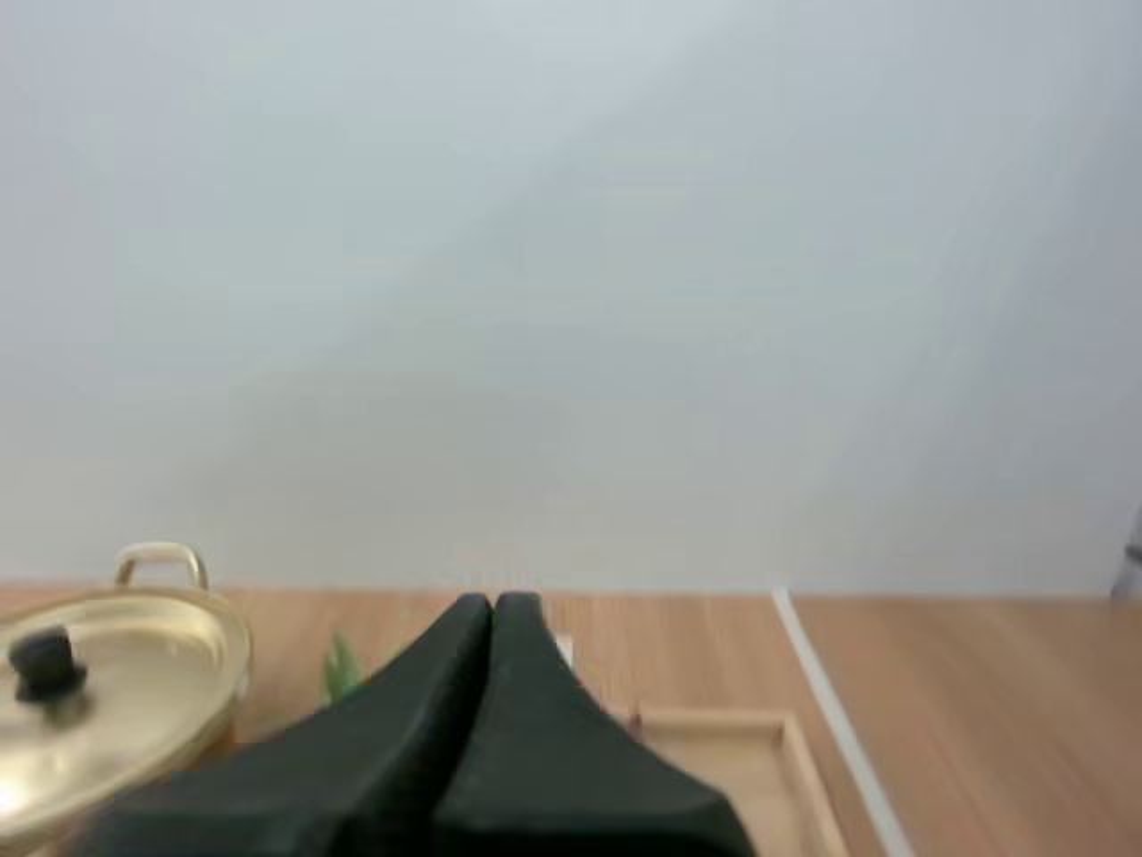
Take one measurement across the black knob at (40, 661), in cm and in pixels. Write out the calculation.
True span ≈ 3.2 cm
Edges: (27, 635), (58, 697)
Span in pixels = √((58 - 27)² + (697 - 635)²) = 69 px
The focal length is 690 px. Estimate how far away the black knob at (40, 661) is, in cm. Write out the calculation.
Distance from the camera = focal length · true span / span in pixels = 690 · 3.2 / 69 = 32.0 cm
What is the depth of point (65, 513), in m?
0.51
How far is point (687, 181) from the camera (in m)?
0.42
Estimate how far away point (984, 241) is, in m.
0.44
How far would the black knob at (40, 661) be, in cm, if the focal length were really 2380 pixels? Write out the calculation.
Distance from the camera = focal length · true span / span in pixels = 2380 · 3.2 / 69 = 110.4 cm
